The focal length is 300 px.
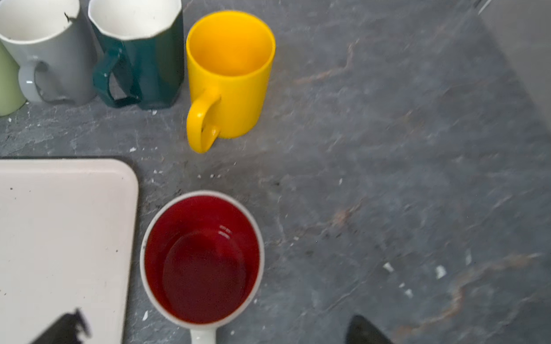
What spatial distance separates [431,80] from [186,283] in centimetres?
38.3

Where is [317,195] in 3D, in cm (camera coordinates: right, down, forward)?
(4.0, 2.2, 32.8)

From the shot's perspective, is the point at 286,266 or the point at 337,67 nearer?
the point at 286,266

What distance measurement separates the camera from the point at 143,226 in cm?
27.5

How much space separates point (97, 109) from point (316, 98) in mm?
266

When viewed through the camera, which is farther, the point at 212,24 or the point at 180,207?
the point at 212,24

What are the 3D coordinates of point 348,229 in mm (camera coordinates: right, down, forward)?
(68, 53, 318)

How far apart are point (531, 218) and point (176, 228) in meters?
0.355

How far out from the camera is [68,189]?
0.270 meters

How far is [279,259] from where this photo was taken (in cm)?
29.1

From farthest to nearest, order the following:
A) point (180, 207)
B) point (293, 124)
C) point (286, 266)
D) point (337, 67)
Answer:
1. point (337, 67)
2. point (293, 124)
3. point (286, 266)
4. point (180, 207)

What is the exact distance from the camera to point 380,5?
48.6cm

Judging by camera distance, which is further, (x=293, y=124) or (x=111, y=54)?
(x=293, y=124)

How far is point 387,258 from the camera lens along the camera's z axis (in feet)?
1.029

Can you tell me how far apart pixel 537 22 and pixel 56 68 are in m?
0.624

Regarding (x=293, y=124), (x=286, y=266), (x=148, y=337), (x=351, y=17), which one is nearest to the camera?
(x=148, y=337)

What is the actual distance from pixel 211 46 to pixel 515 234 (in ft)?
1.139

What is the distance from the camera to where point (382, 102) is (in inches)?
15.74

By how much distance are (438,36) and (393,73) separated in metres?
0.108

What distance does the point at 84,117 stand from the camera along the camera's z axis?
12.24 inches

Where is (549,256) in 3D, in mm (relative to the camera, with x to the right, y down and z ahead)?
(251, 73, 348)

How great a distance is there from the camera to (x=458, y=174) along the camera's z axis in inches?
14.64

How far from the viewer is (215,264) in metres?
0.264
